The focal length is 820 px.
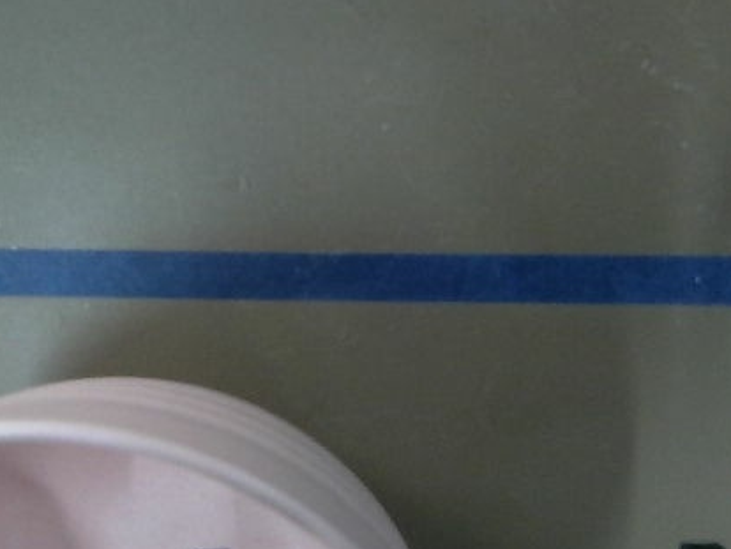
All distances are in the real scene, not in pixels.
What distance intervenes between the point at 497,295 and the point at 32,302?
0.094 meters

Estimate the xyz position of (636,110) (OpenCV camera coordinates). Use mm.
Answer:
(49, -30, 146)

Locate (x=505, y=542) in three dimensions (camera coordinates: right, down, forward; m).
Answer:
(0.030, 0.058, 0.174)

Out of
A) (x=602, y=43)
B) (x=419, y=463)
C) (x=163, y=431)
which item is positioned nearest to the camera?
(x=163, y=431)

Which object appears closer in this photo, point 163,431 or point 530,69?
point 163,431

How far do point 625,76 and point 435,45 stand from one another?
0.034 meters

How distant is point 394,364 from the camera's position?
0.165 meters

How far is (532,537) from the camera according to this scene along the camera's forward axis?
0.569 feet

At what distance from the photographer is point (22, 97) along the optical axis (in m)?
0.156

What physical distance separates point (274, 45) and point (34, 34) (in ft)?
0.146

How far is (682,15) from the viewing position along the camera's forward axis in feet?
0.462

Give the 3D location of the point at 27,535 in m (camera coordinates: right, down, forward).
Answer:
(-0.073, 0.057, 0.180)

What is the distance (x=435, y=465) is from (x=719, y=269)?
6.9cm

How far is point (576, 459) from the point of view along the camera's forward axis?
16.7 centimetres

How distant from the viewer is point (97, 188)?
0.525 ft

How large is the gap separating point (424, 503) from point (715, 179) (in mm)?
88

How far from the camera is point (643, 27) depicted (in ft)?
0.466

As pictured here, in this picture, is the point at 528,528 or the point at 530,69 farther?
the point at 528,528

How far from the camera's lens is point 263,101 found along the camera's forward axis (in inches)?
5.99

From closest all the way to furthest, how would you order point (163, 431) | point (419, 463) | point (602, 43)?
point (163, 431) < point (602, 43) < point (419, 463)

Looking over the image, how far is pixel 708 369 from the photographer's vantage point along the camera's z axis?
0.159 metres

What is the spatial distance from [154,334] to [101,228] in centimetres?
2.4
